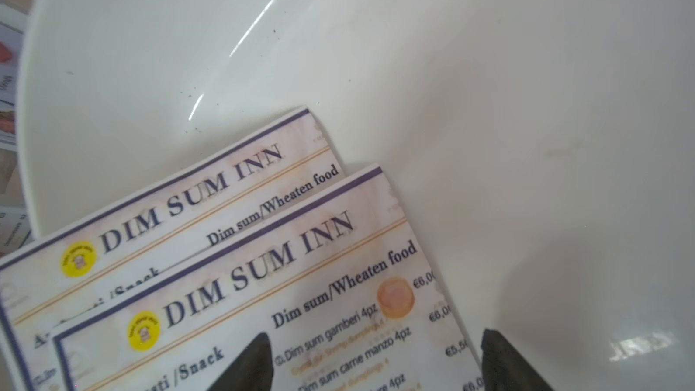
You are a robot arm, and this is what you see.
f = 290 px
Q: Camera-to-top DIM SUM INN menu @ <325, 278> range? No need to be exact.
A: about 12 cm
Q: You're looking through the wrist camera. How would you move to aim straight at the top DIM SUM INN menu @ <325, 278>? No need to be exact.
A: 2 cm to the left / 0 cm up
